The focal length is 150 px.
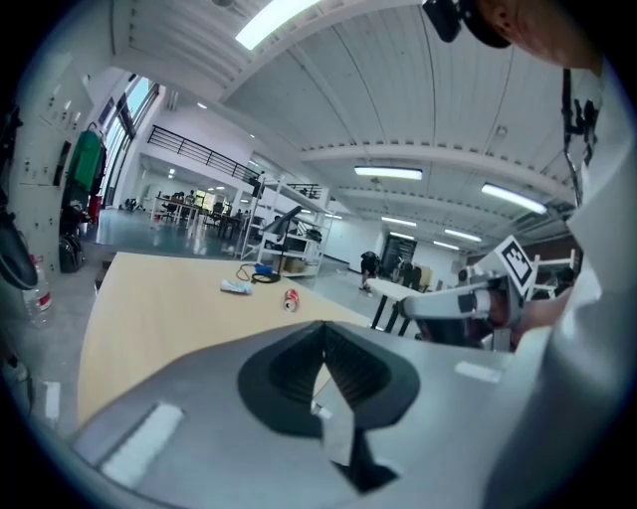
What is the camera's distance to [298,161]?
2.93 meters

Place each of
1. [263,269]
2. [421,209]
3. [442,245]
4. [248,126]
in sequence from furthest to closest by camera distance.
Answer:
1. [442,245]
2. [421,209]
3. [248,126]
4. [263,269]

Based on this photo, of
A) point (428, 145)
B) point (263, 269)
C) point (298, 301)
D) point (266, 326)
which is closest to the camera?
point (266, 326)

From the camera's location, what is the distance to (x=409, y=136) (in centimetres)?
156.3

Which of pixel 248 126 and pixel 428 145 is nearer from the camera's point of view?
pixel 428 145

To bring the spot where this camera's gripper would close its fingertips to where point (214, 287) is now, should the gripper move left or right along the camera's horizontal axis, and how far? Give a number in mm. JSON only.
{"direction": "left", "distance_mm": 479}

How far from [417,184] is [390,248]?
3.04 metres

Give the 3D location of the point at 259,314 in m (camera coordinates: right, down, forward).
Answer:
(-0.225, 0.259, 0.507)

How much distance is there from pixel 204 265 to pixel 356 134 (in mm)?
2421

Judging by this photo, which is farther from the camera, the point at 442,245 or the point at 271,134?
the point at 442,245

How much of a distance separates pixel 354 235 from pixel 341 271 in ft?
4.57

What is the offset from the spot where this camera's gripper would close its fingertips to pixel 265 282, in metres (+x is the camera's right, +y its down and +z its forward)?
(-0.320, 0.163, 0.705)

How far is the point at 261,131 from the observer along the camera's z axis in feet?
6.82

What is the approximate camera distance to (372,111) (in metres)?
1.39

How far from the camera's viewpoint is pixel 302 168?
316.2cm

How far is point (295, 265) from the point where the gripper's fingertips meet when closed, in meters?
3.00

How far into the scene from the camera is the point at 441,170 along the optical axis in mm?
1906

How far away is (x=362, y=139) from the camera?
197.7cm

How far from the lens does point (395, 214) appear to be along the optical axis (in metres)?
4.81

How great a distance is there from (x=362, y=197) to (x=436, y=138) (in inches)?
116.13

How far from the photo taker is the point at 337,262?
547.0 cm

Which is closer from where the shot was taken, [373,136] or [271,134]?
[373,136]

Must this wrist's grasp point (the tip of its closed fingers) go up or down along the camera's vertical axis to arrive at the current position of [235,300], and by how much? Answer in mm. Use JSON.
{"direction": "down", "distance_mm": 173}

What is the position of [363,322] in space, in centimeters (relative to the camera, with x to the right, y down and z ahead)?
(21.4, 38.3, 67.6)

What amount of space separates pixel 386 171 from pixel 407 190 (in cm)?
135.3

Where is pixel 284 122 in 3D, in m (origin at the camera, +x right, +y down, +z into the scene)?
(-0.579, -1.974, 2.002)

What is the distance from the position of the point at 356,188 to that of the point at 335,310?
384.6 centimetres
